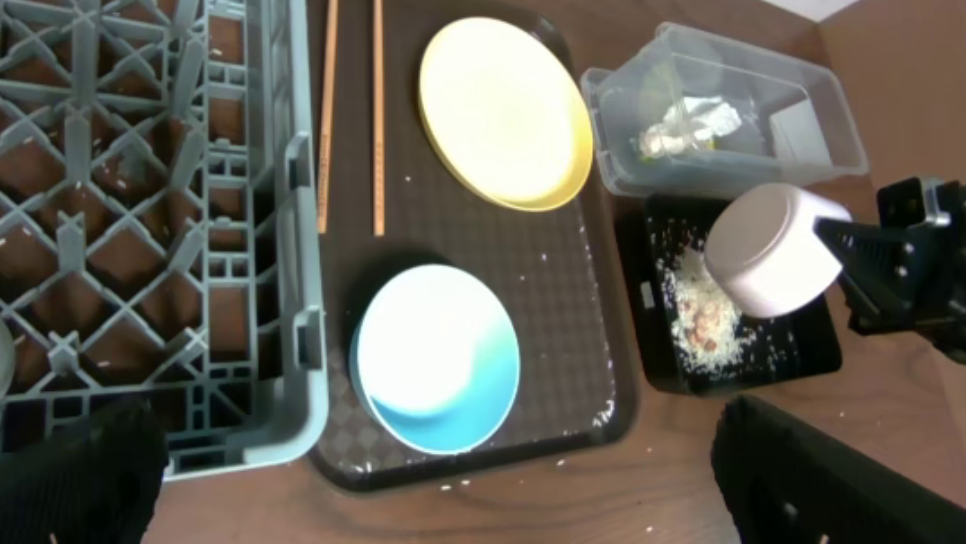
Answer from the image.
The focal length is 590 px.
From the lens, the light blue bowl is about 16.5 inches away.
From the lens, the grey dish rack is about 13.9 inches away.
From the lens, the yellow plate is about 20.8 inches away.
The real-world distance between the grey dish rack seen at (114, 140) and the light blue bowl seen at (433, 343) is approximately 9.7 inches.
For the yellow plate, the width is 7.2 inches.
